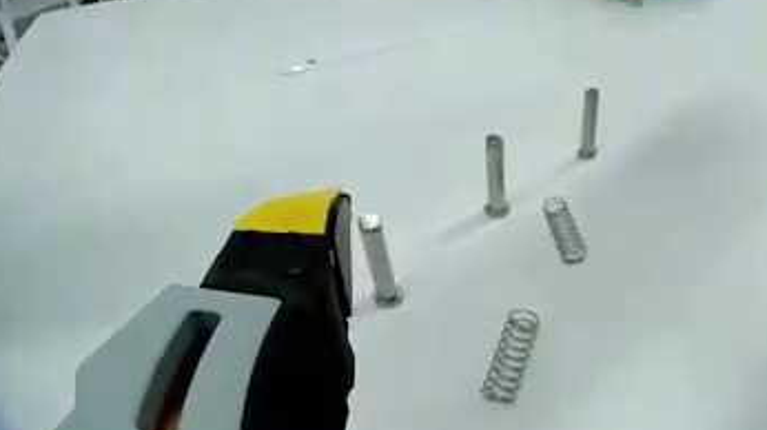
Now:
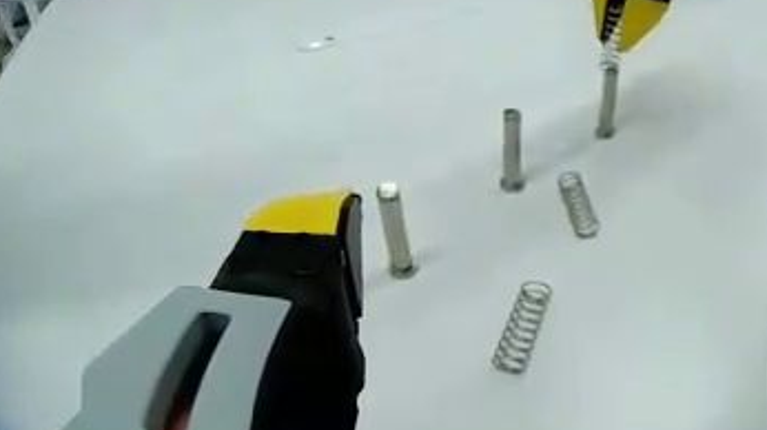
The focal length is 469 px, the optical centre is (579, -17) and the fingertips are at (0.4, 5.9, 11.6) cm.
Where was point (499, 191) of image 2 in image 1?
[484, 218]
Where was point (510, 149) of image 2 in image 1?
[494, 175]
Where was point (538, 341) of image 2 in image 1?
[527, 370]
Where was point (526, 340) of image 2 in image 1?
[515, 369]
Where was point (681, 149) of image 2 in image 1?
[670, 168]
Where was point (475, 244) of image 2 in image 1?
[460, 273]
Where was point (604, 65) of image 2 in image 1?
[584, 87]
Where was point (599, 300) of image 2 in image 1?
[590, 327]
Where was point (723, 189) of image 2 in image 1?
[715, 207]
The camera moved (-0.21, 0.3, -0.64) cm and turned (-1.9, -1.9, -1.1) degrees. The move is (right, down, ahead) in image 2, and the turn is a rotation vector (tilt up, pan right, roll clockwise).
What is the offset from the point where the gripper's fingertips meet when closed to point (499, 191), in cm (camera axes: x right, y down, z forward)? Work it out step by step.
In image 1: (484, 218)
Lens distortion: too large to triangulate
Estimated depth ≈ 28.9 cm
Right of the camera ≈ -5.4 cm
Down from the camera ≈ 14.0 cm
From the fingertips = (right, down, depth) − fingertips = (-5.4, 14.0, 28.9) − (0.4, 5.9, 11.6) = (-5.8, 8.1, 17.3) cm
Is that point where the fingertips would close? no
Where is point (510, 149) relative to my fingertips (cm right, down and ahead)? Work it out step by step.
In image 1: (494, 175)
Lens distortion: small
Corrected for the turn = (494, 175) rotated by (1.9, 1.9, 1.1) degrees = (508, 155)
Shift in y = 155 − 149 = 6 px, too small to triangulate
Estimated depth ≈ 28.5 cm
Right of the camera ≈ -4.4 cm
Down from the camera ≈ 10.7 cm
From the fingertips = (right, down, depth) − fingertips = (-4.4, 10.7, 28.5) − (0.4, 5.9, 11.6) = (-4.8, 4.8, 16.9) cm
Is that point where the fingertips would close? no
